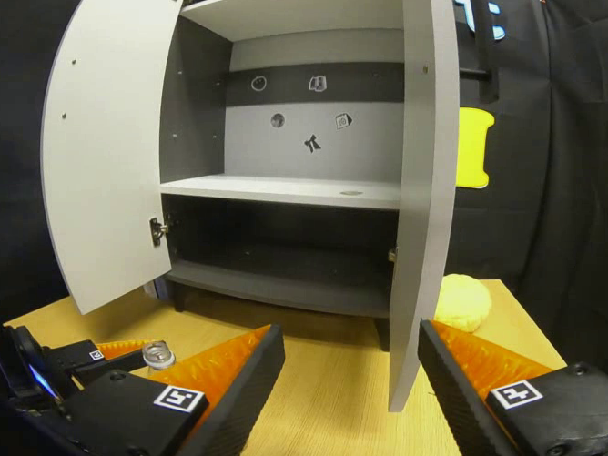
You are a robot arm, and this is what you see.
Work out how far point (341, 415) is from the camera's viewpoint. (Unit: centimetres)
37 centimeters

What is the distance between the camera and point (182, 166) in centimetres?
60 centimeters

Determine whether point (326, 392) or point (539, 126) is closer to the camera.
Point (326, 392)

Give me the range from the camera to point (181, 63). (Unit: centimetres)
49 centimeters

